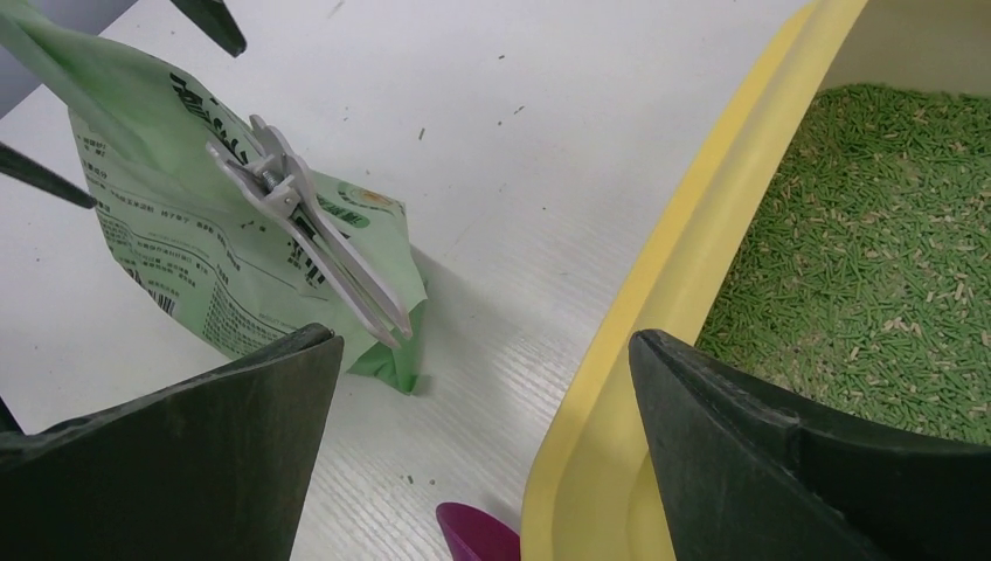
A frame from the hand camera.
Please check if the fingers are aligned to the long white clip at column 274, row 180 within 1 inch.
Answer:
No
For the next grasp on the litter box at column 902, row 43, shift left or shift right? Tell me briefly.
Answer:
Right, as far as I can tell.
Along the direction of approach, how far does the litter box lie ahead of the tips? Use inches. Round it. Tell me briefly.
Answer:
The litter box: 8 inches.
